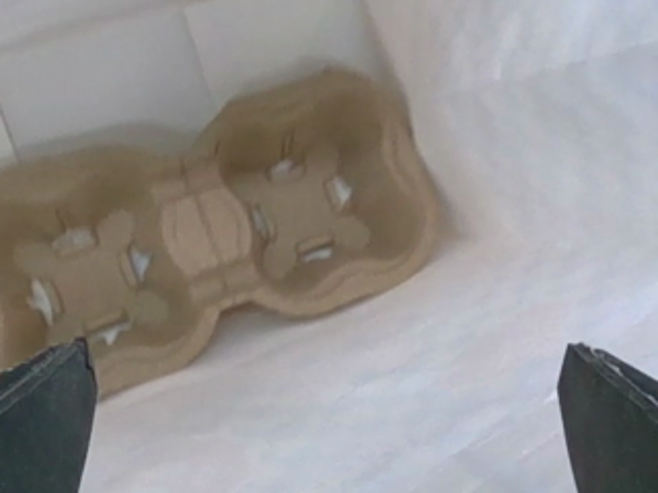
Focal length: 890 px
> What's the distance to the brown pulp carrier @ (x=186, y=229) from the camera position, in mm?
387 millimeters
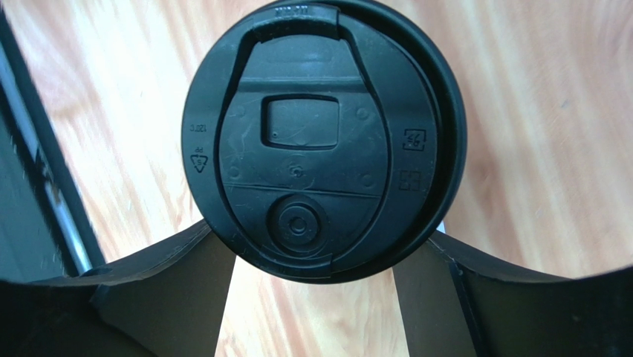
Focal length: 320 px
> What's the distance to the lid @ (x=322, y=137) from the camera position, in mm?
88 millimeters
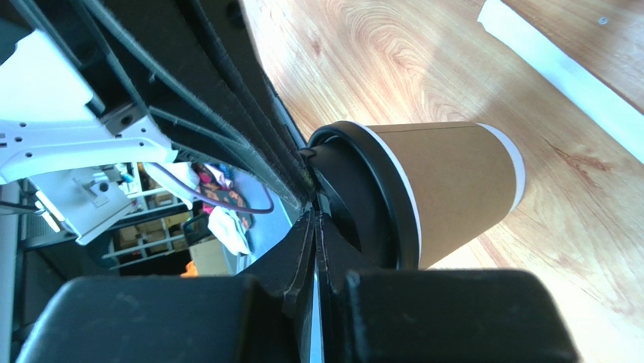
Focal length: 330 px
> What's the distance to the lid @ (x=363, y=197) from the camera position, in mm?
126 millimeters
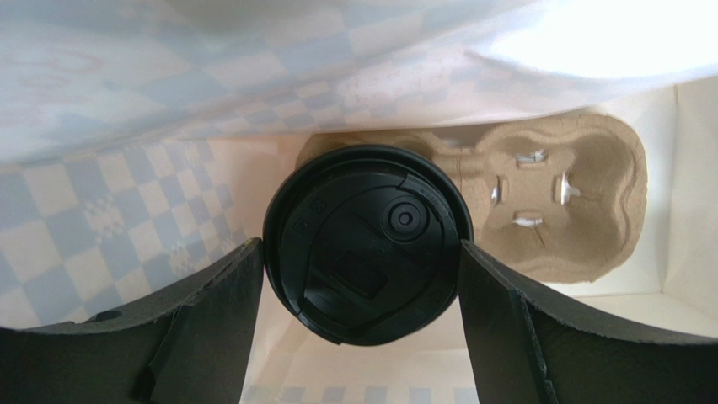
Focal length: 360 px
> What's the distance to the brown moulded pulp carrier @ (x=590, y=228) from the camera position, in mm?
247 millimeters
